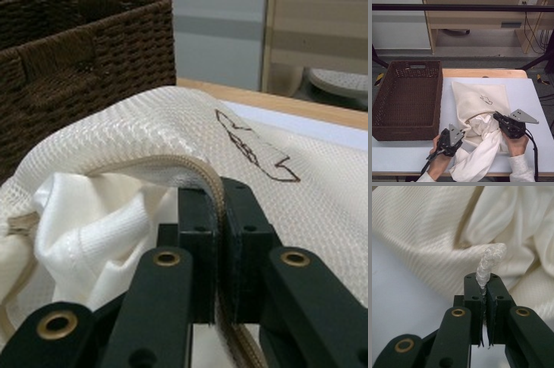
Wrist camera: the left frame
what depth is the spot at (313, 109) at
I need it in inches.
That's 16.5 inches.
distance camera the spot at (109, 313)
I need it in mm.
Roughly 64 millimetres.
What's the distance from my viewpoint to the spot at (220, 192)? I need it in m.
0.096 metres from the camera.
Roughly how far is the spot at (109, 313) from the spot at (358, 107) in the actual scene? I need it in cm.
168.9 centimetres
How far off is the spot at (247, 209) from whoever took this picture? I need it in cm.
Around 8.7 centimetres.
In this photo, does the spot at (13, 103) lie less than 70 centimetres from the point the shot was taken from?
Yes.
